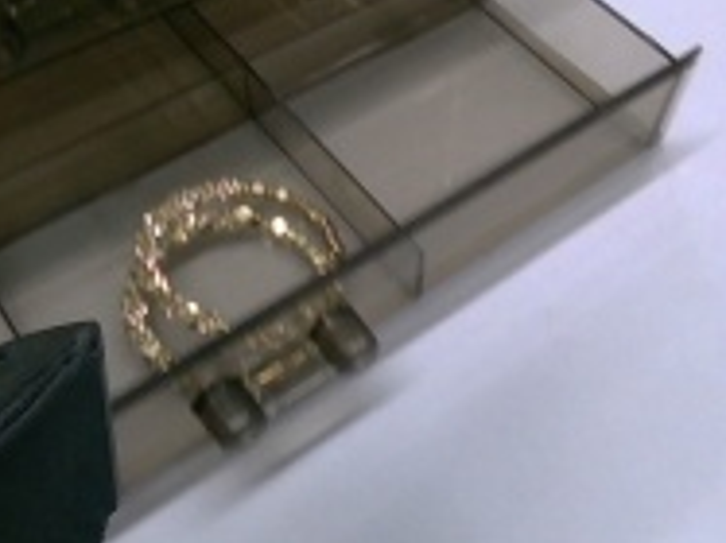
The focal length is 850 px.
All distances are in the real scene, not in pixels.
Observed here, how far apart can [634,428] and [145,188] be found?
0.123 metres

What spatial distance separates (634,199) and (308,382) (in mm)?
90

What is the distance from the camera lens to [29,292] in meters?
0.186

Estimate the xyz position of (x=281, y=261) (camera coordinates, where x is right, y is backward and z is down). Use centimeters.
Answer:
(-1.8, -18.9, -0.2)

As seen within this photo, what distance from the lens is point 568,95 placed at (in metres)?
0.219

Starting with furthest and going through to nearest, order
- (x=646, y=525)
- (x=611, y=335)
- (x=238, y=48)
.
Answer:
1. (x=238, y=48)
2. (x=611, y=335)
3. (x=646, y=525)

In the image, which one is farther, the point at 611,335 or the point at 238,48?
the point at 238,48

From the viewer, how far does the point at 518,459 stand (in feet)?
0.534

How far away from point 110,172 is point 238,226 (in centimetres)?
3.4

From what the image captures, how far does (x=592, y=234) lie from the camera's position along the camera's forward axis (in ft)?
0.637

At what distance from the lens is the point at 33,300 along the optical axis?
18.5cm

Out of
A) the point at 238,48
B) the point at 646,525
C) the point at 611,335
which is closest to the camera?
the point at 646,525

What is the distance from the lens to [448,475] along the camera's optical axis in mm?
161

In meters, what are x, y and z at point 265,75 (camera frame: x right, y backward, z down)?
(-0.024, -0.215, -0.049)

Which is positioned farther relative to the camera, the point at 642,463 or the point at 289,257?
the point at 289,257

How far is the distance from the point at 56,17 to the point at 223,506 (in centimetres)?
9.6

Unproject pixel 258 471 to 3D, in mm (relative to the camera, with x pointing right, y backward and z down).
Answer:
(-20, -163, 39)

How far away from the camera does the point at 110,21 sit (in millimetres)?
166

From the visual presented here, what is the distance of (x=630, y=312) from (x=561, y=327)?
16 mm

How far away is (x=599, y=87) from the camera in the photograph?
0.724 ft

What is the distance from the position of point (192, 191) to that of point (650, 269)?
10.7 cm

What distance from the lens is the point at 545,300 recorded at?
0.184 meters
